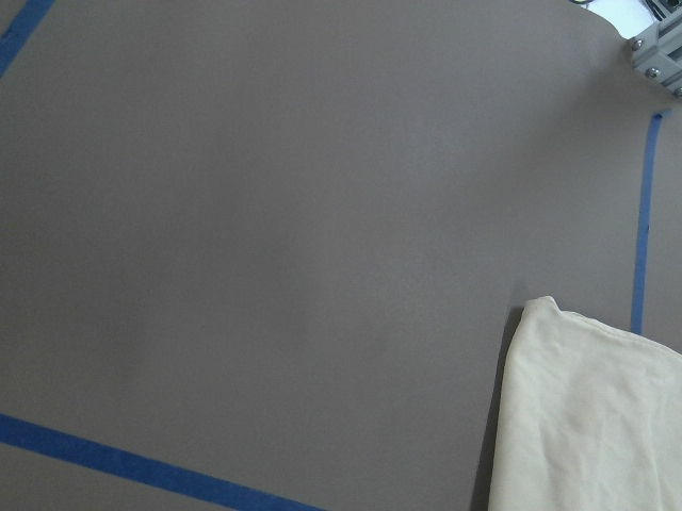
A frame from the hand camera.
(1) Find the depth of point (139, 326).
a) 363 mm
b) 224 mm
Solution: b) 224 mm
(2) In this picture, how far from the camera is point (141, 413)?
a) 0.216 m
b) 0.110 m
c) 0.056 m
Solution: a) 0.216 m
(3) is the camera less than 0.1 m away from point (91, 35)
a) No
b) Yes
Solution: a) No
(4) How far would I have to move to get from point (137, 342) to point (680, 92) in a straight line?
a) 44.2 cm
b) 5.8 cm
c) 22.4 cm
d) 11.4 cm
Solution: a) 44.2 cm
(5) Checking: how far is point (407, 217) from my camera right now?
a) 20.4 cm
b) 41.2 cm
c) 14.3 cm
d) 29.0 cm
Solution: d) 29.0 cm
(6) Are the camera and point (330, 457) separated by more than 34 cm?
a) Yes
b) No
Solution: b) No
